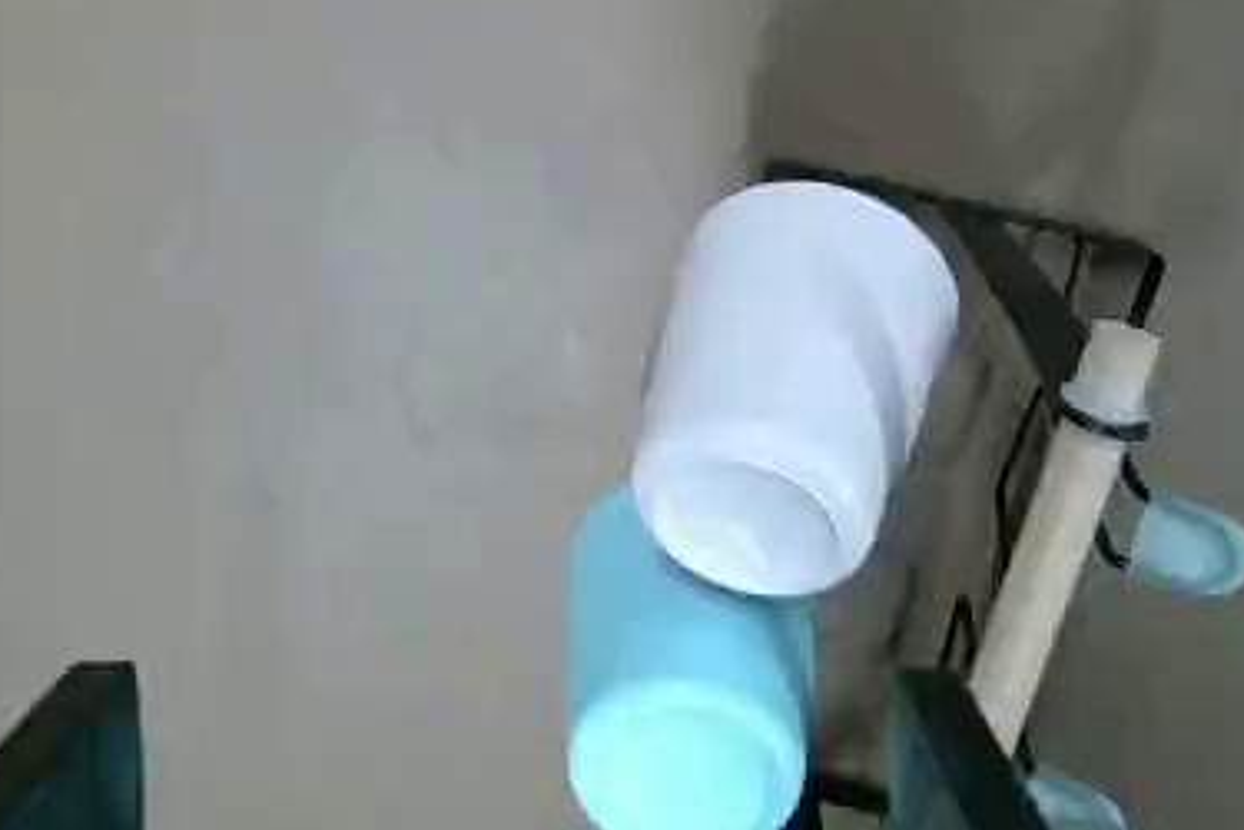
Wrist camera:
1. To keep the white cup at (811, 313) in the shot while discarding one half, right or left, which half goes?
Left.
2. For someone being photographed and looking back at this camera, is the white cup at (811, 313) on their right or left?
Left.
